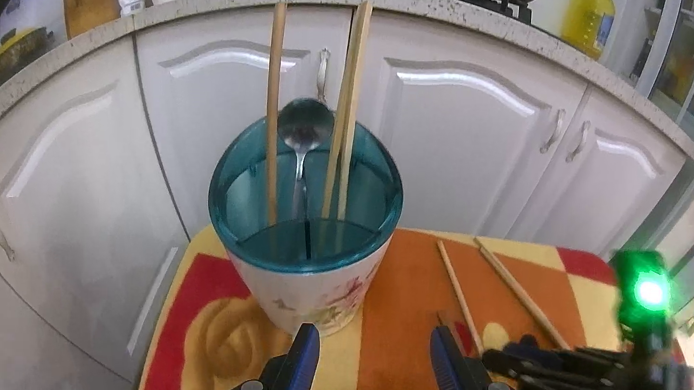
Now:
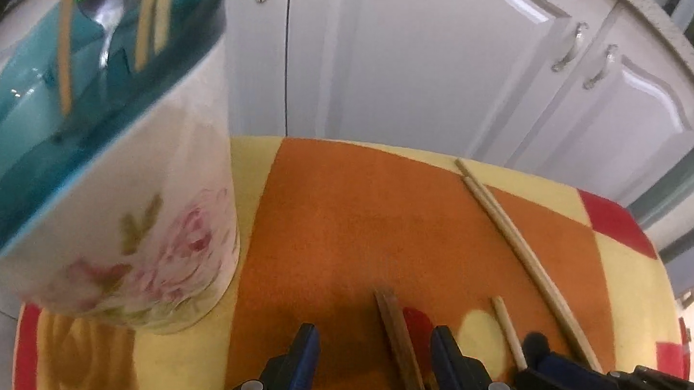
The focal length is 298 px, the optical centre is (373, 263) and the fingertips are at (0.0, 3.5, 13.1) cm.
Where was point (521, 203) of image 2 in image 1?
[517, 262]
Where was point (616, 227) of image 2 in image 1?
[586, 269]
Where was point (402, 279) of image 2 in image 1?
[450, 309]
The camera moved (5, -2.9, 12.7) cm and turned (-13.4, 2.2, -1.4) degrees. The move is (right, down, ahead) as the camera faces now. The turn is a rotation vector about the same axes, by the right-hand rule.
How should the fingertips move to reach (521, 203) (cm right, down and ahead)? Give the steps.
Match in image 1: (517, 262)
Lens distortion: too large to triangulate
Depth by eye ≈ 19.8 cm
Right of the camera ≈ 11.0 cm
Down from the camera ≈ -4.4 cm
Offset = (right, down, depth) − fingertips = (11.0, -4.4, 19.8) − (0.0, 3.5, 13.1) = (11.0, -7.9, 6.7) cm
Between the fingers? no
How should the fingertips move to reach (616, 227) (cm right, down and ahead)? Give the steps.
Match in image 1: (586, 269)
Lens distortion: too large to triangulate
Depth by eye ≈ 22.0 cm
Right of the camera ≈ 24.2 cm
Down from the camera ≈ -3.5 cm
Offset = (right, down, depth) − fingertips = (24.2, -3.5, 22.0) − (0.0, 3.5, 13.1) = (24.2, -7.0, 8.9) cm
Between the fingers? no
